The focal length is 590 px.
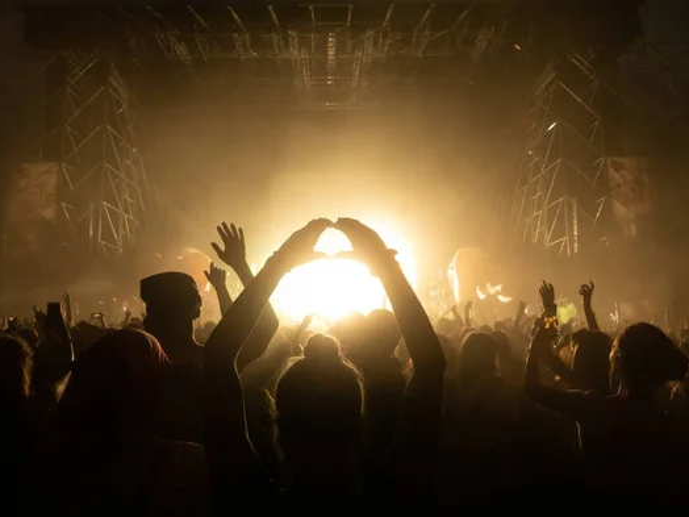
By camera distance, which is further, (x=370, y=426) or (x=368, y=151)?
(x=368, y=151)

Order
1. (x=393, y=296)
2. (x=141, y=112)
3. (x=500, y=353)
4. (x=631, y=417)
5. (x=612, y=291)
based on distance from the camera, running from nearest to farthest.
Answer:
(x=393, y=296)
(x=631, y=417)
(x=500, y=353)
(x=612, y=291)
(x=141, y=112)

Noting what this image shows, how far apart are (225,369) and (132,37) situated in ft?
58.6

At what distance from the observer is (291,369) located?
6.01ft

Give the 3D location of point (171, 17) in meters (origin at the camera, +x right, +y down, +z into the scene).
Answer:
(-4.90, -6.82, 16.55)

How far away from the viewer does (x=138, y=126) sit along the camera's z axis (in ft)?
64.1

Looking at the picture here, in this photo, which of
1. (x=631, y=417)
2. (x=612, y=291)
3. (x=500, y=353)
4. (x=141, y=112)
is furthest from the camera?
(x=141, y=112)

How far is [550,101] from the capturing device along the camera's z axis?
57.6ft

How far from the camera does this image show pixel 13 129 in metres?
18.9

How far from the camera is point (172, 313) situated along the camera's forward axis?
8.83 feet

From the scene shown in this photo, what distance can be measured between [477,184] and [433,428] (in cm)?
2062

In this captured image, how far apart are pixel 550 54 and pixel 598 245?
5859 millimetres

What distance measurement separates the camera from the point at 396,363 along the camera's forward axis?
9.15 feet

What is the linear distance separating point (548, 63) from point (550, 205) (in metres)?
4.21

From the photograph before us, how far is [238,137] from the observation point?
2210cm

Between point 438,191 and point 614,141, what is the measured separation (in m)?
6.30

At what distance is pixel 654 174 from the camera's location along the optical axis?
18.0 metres

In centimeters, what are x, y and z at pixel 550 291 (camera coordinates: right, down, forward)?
(125, 20, 361)

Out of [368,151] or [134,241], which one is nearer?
[134,241]

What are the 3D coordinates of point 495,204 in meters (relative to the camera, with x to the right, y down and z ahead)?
(5.43, -1.94, 21.43)

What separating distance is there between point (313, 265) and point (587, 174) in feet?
28.0

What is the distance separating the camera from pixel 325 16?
16.4 metres
